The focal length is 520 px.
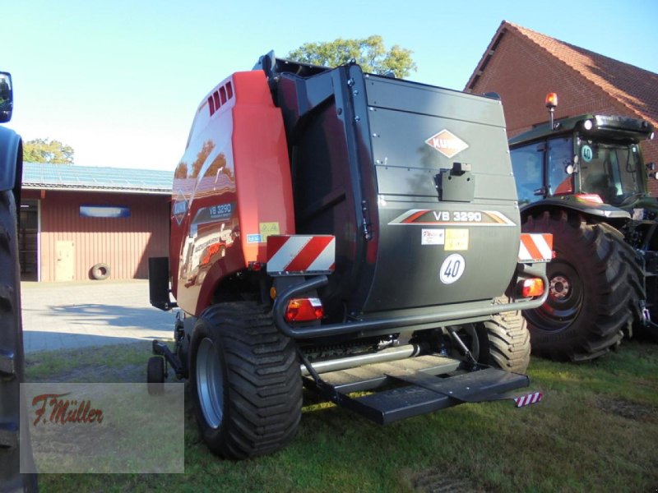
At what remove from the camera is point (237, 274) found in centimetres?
346

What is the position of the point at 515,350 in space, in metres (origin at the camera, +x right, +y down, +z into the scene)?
(1.41, 0.79, 3.91)

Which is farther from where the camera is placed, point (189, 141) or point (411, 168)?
point (189, 141)

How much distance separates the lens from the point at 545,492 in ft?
8.90

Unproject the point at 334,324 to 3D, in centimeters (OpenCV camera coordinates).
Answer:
(3, 45, 298)

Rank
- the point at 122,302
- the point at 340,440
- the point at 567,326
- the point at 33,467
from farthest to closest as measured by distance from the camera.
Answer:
the point at 122,302
the point at 567,326
the point at 340,440
the point at 33,467

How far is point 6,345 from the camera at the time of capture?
167 cm

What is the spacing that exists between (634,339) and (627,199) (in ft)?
5.65

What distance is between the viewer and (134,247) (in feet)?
56.3

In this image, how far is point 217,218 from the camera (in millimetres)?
3482

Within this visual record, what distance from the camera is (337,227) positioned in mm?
3215

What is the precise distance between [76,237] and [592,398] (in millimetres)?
15906

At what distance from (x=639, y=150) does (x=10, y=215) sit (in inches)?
269

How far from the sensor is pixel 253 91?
136 inches

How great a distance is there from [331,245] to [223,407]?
112 centimetres

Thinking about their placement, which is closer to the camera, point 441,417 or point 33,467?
point 33,467

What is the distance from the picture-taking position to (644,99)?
1614 cm

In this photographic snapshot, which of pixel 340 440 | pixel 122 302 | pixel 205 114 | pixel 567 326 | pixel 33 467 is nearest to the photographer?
pixel 33 467

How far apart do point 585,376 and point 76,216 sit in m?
15.7

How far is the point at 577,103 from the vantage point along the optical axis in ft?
55.7

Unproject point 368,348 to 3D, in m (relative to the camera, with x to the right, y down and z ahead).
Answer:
(0.29, 0.75, 3.79)

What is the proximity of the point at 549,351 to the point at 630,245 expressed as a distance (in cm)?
150

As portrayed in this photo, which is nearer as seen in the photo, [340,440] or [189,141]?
[340,440]
